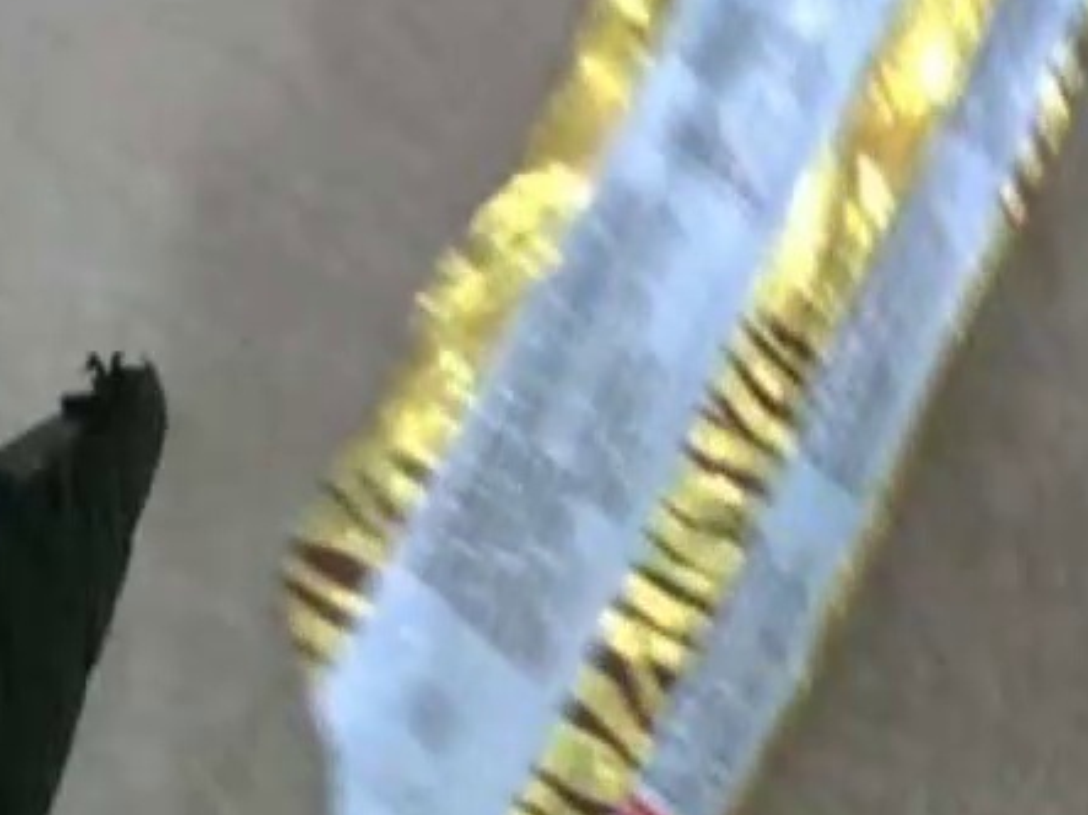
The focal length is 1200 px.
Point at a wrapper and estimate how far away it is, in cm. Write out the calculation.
Pixel: (571, 573)
Opposite edges: (484, 206), (922, 406)
Size in pixels = √((922 - 484)² + (406 - 206)²) = 482 px
Physical size ≈ 7.3 cm
Distance from the camera = focal length · physical size / size in pixels = 1200 · 7.3 / 482 = 18.2 cm
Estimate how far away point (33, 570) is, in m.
0.095
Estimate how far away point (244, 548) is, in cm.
20.7
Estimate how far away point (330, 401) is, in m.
0.206
